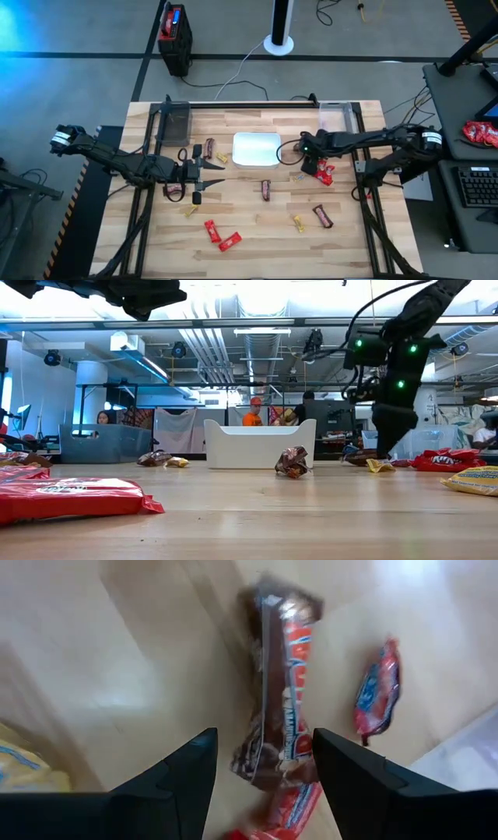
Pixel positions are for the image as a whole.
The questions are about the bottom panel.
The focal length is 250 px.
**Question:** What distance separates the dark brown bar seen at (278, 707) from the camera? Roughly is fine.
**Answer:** 0.10 m.

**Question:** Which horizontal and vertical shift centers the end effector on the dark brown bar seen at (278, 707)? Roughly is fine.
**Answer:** Right 0.00 m and up 0.02 m.

